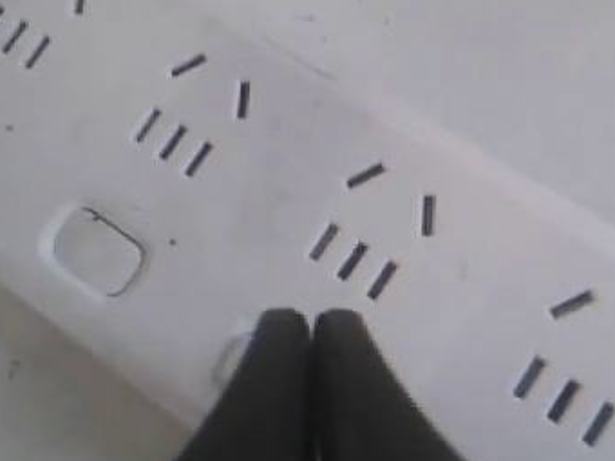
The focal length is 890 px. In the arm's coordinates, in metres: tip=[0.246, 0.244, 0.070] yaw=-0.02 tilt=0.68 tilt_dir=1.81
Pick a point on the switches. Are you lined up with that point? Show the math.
Switches: at (98, 252)
Going straight down, the gripper lands at: (342, 433)
Gap right in the image ≈ -0.042 m
Gap up in the image ≈ 0.031 m
Image right, in the arm's axes = (cos(yaw), sin(yaw)) = (cos(-0.02), sin(-0.02)) = (1.000, -0.020)
Image up, in the arm's axes = (-sin(yaw), cos(yaw)) = (0.020, 1.000)
Move = gap right · image right + gap up · image up = -0.042 · (1.000, -0.020) + 0.031 · (0.020, 1.000) = (-0.041, 0.032) m
New position = tip + move = (0.246, 0.244) + (-0.041, 0.032) = (0.205, 0.276) m
Length of the move = √((-0.041)² + 0.032²) = 0.052 m
Lined up (within 0.02 m)? 0.052 ≥ 0.02, so no
